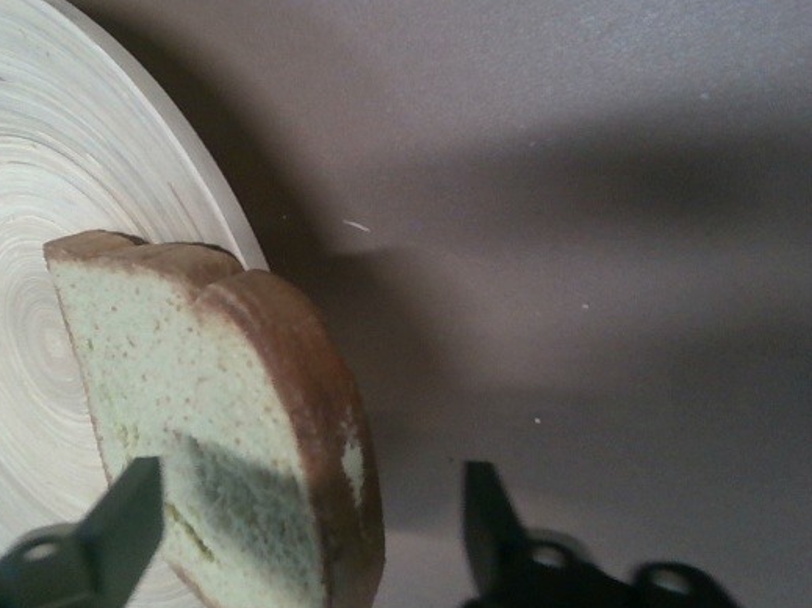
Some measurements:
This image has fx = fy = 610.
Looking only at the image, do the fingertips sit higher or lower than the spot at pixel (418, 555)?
The fingertips are higher in the image.

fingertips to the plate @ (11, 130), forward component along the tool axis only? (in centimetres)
8 cm more.

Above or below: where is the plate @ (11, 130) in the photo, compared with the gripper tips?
The plate @ (11, 130) appears above the gripper tips in the photo.

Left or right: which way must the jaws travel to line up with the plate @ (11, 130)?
Left for the plate @ (11, 130).

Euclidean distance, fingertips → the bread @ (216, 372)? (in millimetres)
I'd put it at 45 mm.

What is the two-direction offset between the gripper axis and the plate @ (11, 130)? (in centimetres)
You'd move 12 cm left and 10 cm up.

